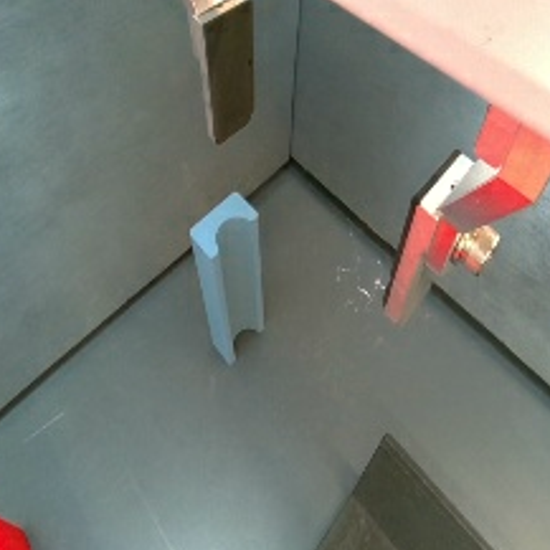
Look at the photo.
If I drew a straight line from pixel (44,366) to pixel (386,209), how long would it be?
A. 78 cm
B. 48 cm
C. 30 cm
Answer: C
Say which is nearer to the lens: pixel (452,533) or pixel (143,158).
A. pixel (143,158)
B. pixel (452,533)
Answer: B
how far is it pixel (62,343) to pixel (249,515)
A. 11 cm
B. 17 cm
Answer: B
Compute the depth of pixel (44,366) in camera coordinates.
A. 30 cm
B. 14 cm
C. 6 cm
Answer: A
